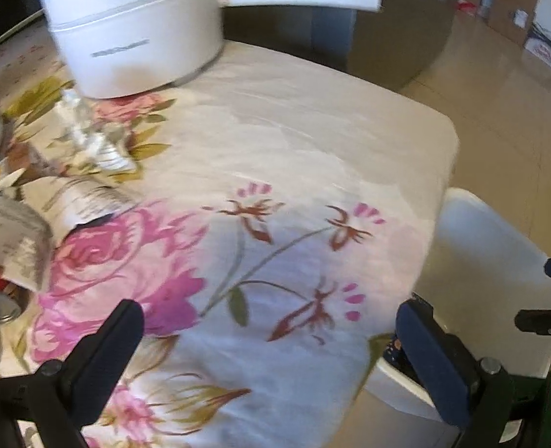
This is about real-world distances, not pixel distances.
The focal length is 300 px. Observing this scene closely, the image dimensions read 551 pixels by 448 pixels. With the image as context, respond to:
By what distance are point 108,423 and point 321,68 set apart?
16.24 inches

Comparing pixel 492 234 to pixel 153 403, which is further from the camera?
pixel 492 234

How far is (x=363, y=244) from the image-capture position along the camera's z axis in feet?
0.678

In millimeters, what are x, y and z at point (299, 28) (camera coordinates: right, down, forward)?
(43, -333, 432)

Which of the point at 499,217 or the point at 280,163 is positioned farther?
the point at 499,217

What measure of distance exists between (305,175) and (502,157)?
804 mm

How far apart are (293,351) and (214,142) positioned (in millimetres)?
190

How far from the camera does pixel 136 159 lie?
0.254m

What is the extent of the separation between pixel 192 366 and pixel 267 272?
7.8 centimetres

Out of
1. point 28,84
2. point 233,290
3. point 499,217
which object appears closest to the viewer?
point 233,290

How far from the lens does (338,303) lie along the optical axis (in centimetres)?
18.4

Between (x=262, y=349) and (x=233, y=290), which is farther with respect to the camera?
(x=233, y=290)

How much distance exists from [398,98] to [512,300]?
1.029ft

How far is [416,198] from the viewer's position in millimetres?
228

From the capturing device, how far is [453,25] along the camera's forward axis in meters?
1.265

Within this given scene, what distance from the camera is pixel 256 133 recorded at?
0.267 m

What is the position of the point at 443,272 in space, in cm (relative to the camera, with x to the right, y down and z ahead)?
(25.1, 7.4, 39.5)

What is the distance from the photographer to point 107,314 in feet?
0.584

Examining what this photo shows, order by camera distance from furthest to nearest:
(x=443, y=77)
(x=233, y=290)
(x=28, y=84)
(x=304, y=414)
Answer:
(x=443, y=77), (x=28, y=84), (x=233, y=290), (x=304, y=414)

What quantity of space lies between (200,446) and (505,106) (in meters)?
1.303

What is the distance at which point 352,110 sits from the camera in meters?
0.286

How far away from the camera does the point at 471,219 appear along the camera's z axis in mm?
301

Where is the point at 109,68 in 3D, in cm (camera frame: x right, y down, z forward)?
(-17.8, -16.7, 25.4)
